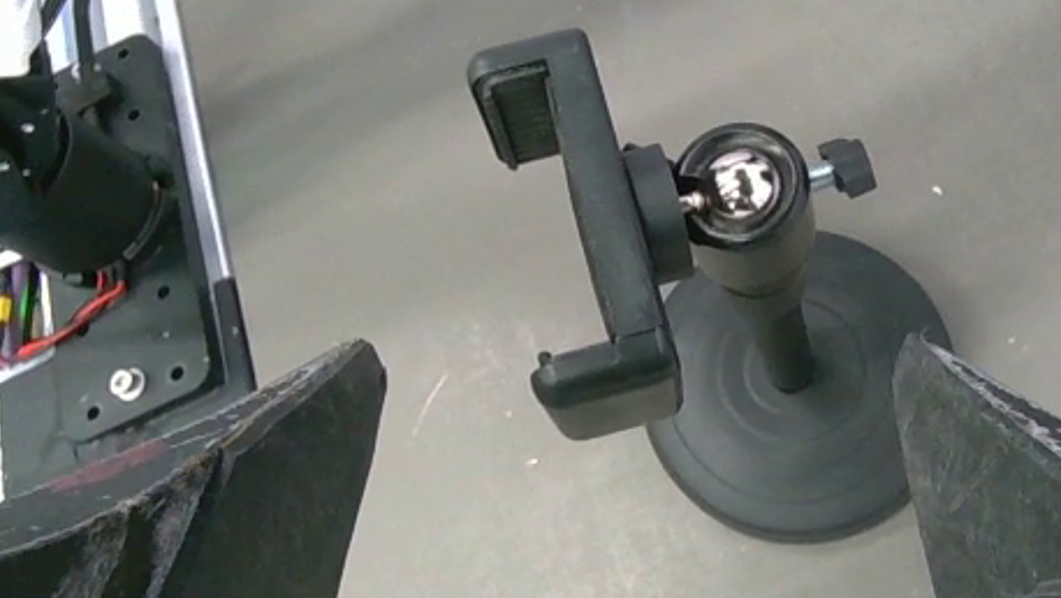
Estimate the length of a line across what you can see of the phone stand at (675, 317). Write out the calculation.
Actual span ~ 6.1 cm
Edge pixels: (632, 428), (751, 126)
Span in the image = sqrt((751 - 632)**2 + (428 - 126)**2) = 325 px
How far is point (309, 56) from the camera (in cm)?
43.9
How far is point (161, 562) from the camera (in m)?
0.081
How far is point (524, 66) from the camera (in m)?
0.172
